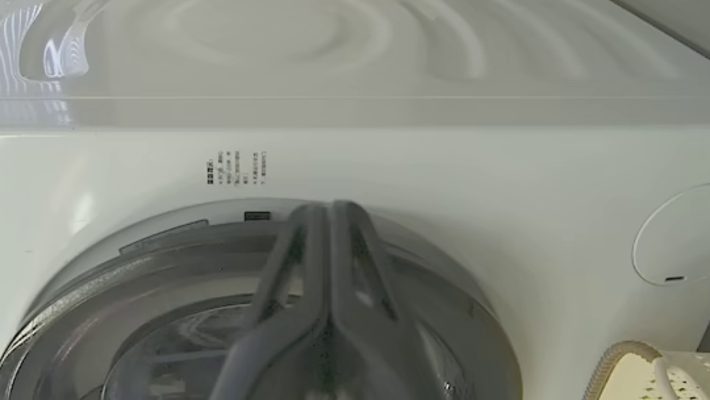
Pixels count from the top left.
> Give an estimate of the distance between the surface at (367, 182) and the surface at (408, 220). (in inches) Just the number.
2.0
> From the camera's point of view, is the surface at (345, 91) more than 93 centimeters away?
no
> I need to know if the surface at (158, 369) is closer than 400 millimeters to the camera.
no
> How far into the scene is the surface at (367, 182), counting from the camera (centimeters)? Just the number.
49.2
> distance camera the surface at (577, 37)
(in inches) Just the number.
24.5
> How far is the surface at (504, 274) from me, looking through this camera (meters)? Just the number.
0.565
